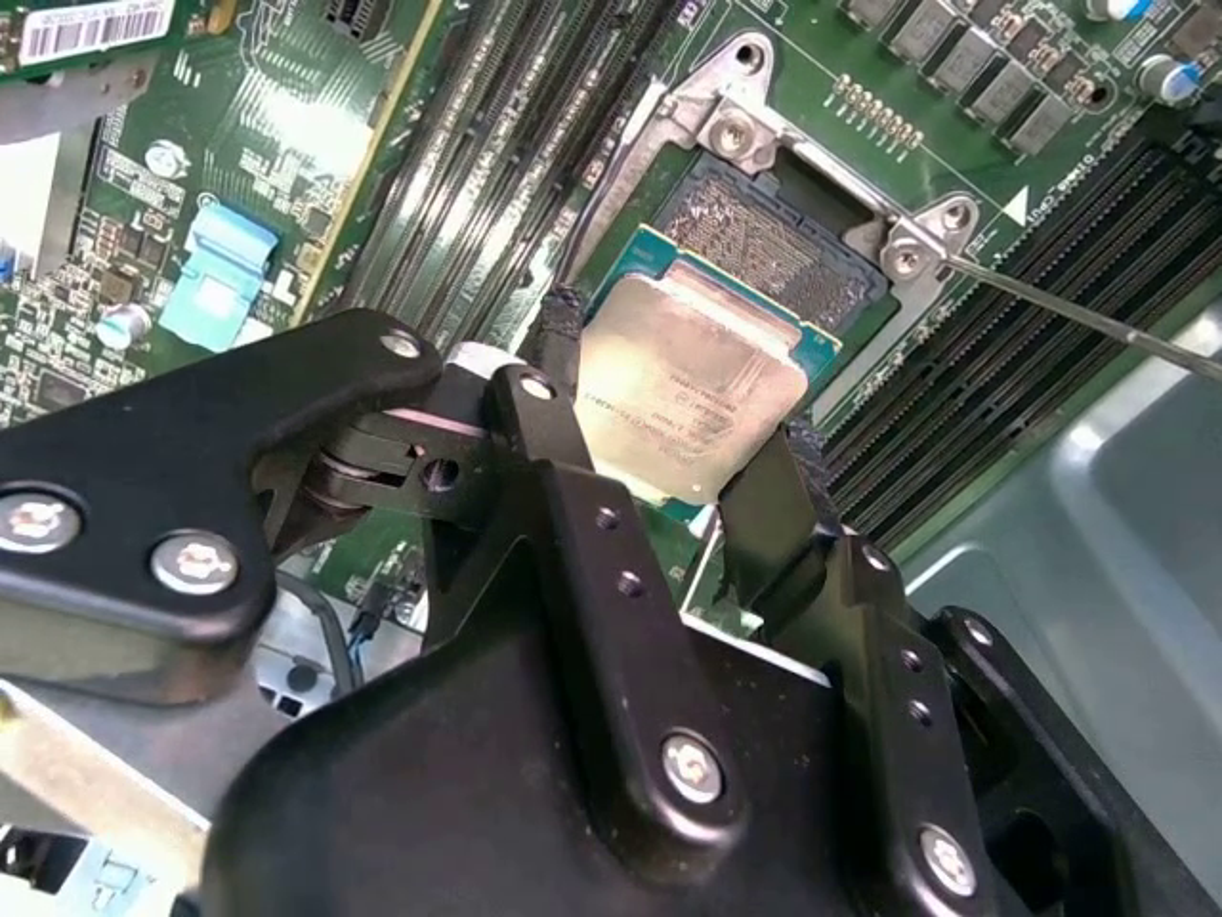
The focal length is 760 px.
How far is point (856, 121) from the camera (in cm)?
15.1
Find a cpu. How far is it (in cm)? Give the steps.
Pixel: (697, 383)
Edge pixels: (585, 323), (766, 434)
Span in the image = √((766 - 585)² + (434 - 323)²) = 212 px
True span ≈ 4.2 cm
Depth = focal length × true span / span in the image = 760 × 4.2 / 212 = 15.1 cm
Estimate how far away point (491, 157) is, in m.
0.156
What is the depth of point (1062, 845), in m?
0.087
